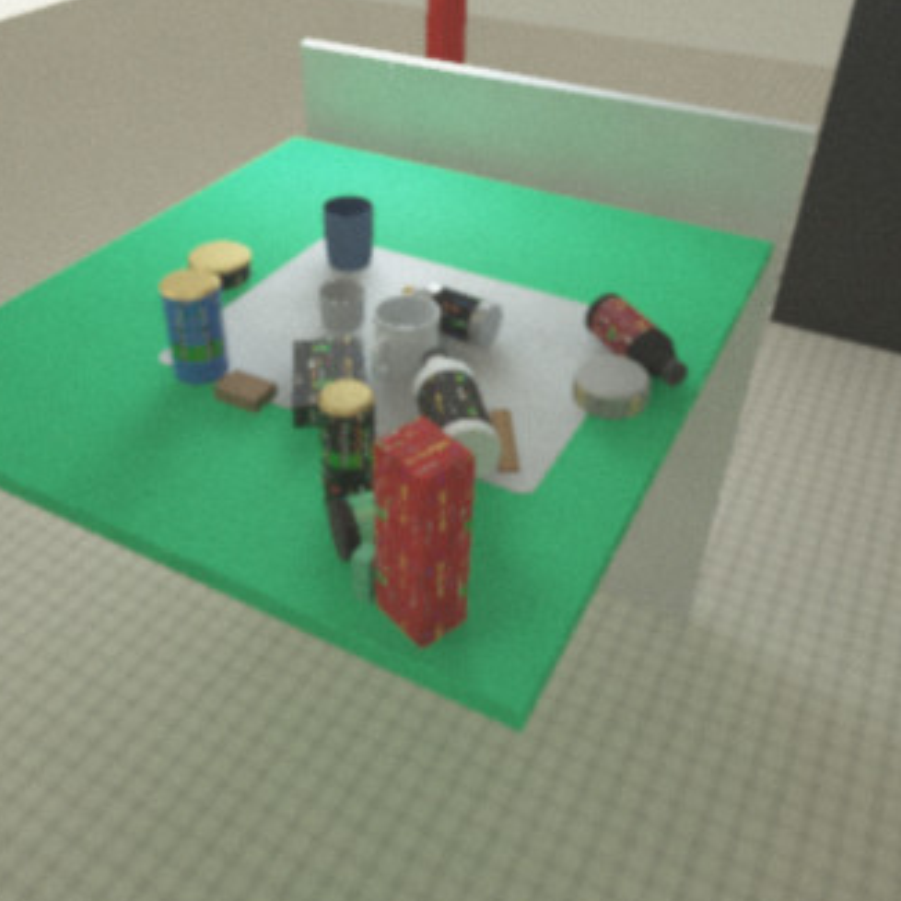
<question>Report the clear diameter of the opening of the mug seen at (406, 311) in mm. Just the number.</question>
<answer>73</answer>
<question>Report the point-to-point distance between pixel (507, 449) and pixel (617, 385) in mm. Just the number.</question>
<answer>149</answer>
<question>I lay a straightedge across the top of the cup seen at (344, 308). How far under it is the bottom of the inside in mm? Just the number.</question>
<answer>42</answer>
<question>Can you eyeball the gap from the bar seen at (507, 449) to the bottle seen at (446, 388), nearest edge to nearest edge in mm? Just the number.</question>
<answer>12</answer>
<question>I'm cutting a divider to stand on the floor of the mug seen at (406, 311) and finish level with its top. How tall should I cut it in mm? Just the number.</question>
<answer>64</answer>
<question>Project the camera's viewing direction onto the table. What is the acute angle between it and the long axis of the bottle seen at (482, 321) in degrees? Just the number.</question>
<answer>59</answer>
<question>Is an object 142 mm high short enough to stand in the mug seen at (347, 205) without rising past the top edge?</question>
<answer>No.</answer>
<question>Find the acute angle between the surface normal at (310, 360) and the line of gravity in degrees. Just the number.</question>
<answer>0</answer>
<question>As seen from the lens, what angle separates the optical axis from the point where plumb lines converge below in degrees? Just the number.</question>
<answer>51</answer>
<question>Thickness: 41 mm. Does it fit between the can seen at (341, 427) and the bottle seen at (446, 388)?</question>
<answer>Yes.</answer>
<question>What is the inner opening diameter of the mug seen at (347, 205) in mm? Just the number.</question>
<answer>70</answer>
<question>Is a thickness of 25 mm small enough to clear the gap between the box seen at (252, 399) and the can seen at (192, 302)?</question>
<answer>No.</answer>
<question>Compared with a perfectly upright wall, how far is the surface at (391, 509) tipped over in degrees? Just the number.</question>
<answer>0</answer>
